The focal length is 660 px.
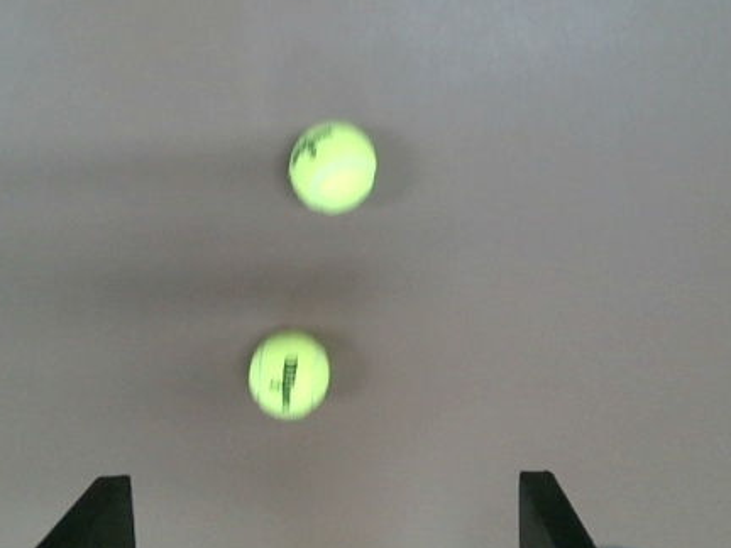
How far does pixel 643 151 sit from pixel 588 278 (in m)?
0.12

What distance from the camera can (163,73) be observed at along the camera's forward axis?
528 mm

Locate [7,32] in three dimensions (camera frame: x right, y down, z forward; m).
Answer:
(-0.290, -0.196, 0.520)

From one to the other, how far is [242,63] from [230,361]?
0.26 m

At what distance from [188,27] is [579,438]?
50.4 centimetres

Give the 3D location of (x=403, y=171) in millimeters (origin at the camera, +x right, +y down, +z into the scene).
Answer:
(32, -86, 549)

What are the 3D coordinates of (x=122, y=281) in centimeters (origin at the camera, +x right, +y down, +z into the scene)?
(-21.6, 0.6, 58.3)

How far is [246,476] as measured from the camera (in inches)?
25.26

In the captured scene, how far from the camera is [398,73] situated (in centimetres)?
52.5

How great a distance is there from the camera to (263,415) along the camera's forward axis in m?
0.62

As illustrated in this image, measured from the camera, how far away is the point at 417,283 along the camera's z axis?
57.8cm

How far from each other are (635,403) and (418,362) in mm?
206

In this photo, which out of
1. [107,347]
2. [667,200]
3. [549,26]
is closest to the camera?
[549,26]

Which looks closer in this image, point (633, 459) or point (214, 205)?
point (214, 205)

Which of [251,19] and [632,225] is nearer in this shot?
[251,19]

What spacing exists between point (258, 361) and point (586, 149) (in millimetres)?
328

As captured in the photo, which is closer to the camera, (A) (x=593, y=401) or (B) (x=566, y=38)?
(B) (x=566, y=38)

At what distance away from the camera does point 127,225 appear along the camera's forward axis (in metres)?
0.57

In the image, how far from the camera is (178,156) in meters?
0.55

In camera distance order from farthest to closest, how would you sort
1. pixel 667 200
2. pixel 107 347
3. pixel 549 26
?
1. pixel 107 347
2. pixel 667 200
3. pixel 549 26

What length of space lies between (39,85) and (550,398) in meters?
0.52

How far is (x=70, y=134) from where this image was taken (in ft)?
1.79

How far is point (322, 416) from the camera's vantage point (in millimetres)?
620
